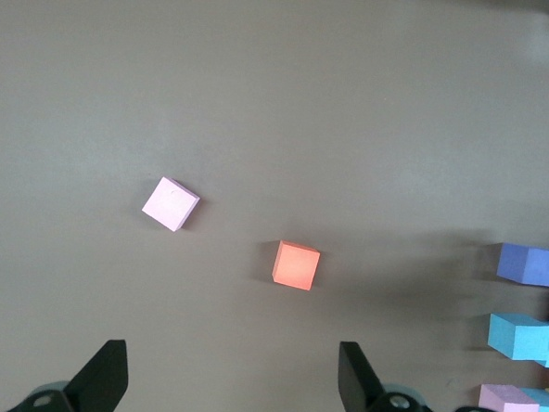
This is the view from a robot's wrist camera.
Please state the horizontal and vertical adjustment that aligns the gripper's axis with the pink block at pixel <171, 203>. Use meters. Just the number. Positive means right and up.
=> [-0.120, 0.063]
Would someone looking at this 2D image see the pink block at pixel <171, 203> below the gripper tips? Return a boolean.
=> false
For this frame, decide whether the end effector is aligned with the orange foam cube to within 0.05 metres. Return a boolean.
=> false
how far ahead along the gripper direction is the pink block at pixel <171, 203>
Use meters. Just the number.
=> 0.397
